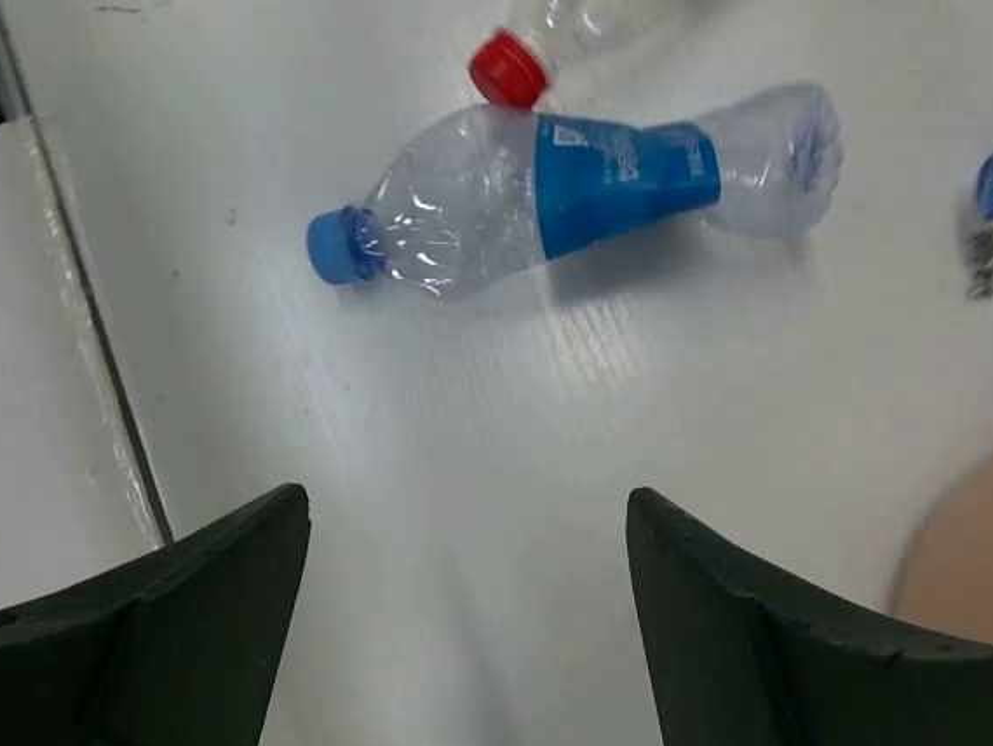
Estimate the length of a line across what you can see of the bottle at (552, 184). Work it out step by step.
Physical size ≈ 21.0 cm
Edges: (309, 227), (838, 134)
Size in the image = √((838 - 309)² + (227 - 134)²) = 537 px
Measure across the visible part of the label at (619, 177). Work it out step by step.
Physical size ≈ 6.1 cm
Edges: (536, 188), (716, 166)
Size in the image = √((716 - 536)² + (188 - 166)²) = 181 px
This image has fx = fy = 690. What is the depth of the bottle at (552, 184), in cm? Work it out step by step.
Depth = focal length · physical size / size in the image = 690 · 21.0 / 537 = 27.0 cm
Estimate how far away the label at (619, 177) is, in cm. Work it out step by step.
Depth = focal length · physical size / size in the image = 690 · 6.1 / 181 = 23.3 cm
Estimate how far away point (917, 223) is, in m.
0.284
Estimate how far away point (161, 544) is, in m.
0.331
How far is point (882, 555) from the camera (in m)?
0.283
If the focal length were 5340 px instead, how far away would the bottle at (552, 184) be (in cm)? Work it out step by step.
Depth = focal length · physical size / size in the image = 5340 · 21.0 / 537 = 208.8 cm
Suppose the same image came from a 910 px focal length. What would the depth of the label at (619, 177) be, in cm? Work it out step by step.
Depth = focal length · physical size / size in the image = 910 · 6.1 / 181 = 30.7 cm
